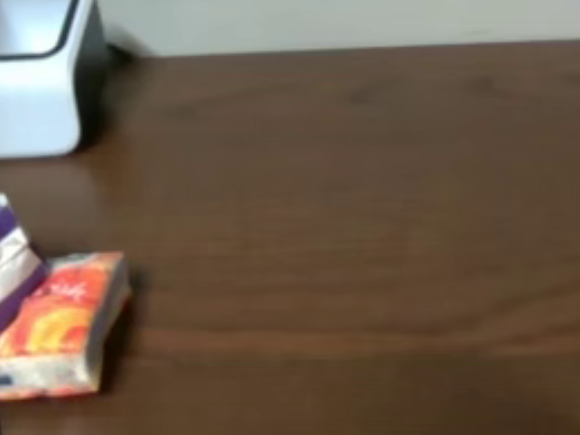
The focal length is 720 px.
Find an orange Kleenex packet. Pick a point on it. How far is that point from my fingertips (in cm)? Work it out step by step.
Where the fingertips would meet: at (343, 423), depth ≈ 9.5 cm
Orange Kleenex packet: at (43, 360), depth ≈ 28.9 cm
Ahead = object depth − fingertip depth = 28.9 − 9.5 = 19.4 cm
Right of the fingertips ≈ -12.1 cm
Down from the fingertips ≈ 4.7 cm
Total distance = √(ahead² + right² + down²) = √(19.4² + (-12.1)² + 4.7²) = 23.3 cm
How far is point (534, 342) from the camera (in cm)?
31.9
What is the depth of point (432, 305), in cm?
34.4
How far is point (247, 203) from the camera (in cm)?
42.3
